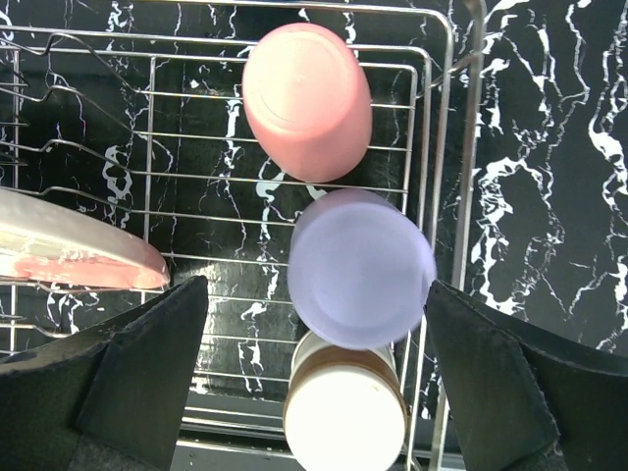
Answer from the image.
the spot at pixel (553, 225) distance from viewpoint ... 0.30 meters
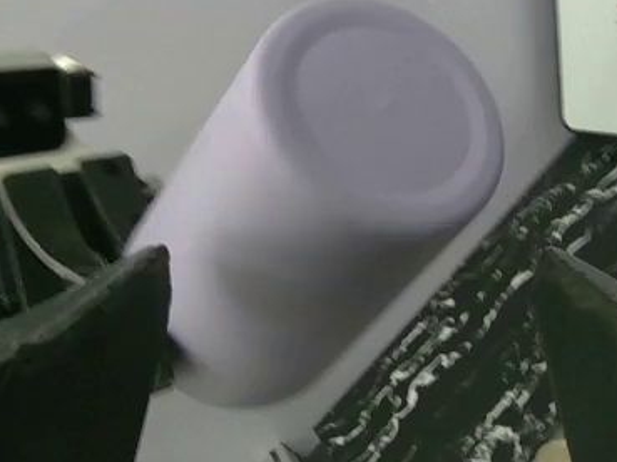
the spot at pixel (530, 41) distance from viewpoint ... 0.84 meters
